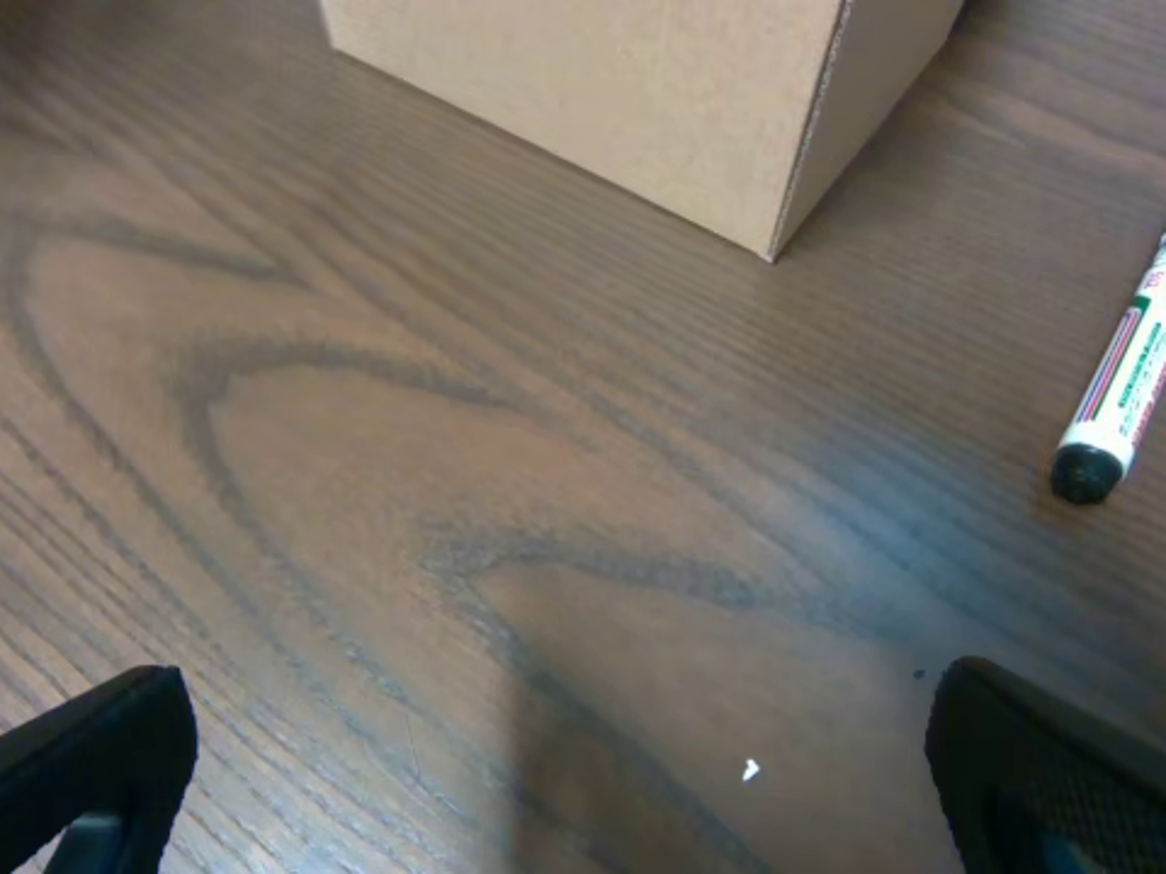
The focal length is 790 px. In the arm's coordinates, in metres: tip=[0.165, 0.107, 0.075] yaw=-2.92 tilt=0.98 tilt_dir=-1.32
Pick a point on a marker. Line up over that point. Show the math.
Marker: at (1101, 440)
Where the gripper would land: (567, 806)
Offset right in the image ~ 0.132 m
Offset up in the image ~ 0.079 m
Image right, in the arm's axes = (cos(yaw), sin(yaw)) = (cos(-2.92), sin(-2.92)) = (-0.976, -0.220)
Image up, in the arm's axes = (-sin(yaw), cos(yaw)) = (0.220, -0.976)
Move = offset right * image right + offset up * image up = 0.132 * (-0.976, -0.220) + 0.079 * (0.220, -0.976) = (-0.111, -0.106) m
New position = tip + move = (0.165, 0.107) + (-0.111, -0.106) = (0.054, 0.001) m
Length of the move = sqrt((-0.111)**2 + (-0.106)**2) = 0.153 m
Already lined up (within 0.02 m)? 0.153 >= 0.02, so no
